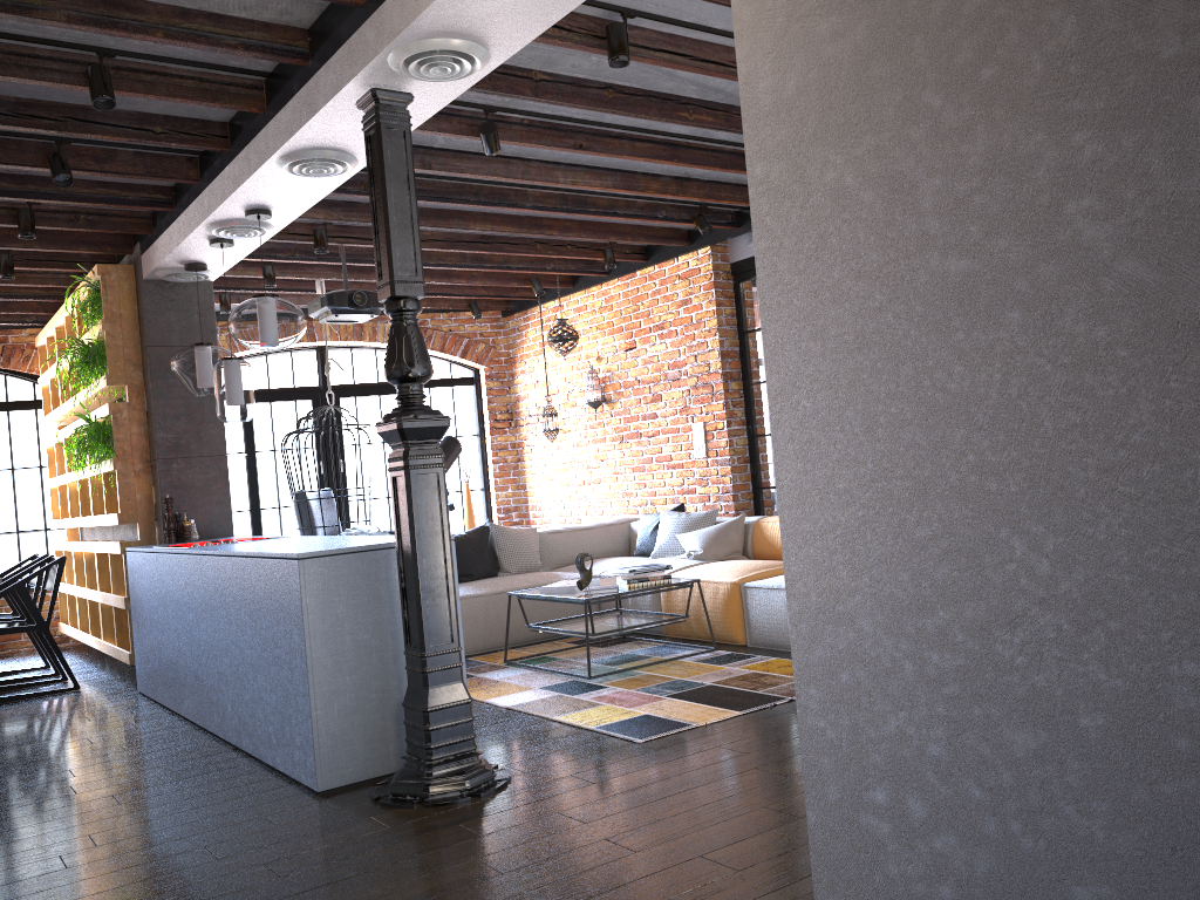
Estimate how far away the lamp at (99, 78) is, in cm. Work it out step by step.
Endpoints: (98, 54), (109, 110)
Real size ≈ 21.1 cm
Size in pixels = √((109 − 98)² + (110 − 54)²) = 57 px
Focal length ≈ 1040 px
Depth = focal length × real size ÷ size in pixels = 1040 × 21.1 ÷ 57 = 385.0 cm
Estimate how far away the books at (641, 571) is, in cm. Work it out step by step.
Endpoints: (617, 571), (671, 569)
Real size ≈ 28.7 cm
Size in pixels = √((671 − 617)² + (571 − 569)²) = 54 px
Depth = focal length × real size ÷ size in pixels = 1040 × 28.7 ÷ 54 = 552.7 cm
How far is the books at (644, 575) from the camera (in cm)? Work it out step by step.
Endpoints: (620, 577), (667, 573)
Real size ≈ 25.2 cm
Size in pixels = √((667 − 620)² + (577 − 573)²) = 47 px
Depth = focal length × real size ÷ size in pixels = 1040 × 25.2 ÷ 47 = 557.6 cm
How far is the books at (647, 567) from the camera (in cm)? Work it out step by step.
Endpoints: (615, 571), (671, 566)
Real size ≈ 30.5 cm
Size in pixels = √((671 − 615)² + (571 − 566)²) = 56 px
Depth = focal length × real size ÷ size in pixels = 1040 × 30.5 ÷ 56 = 566.4 cm
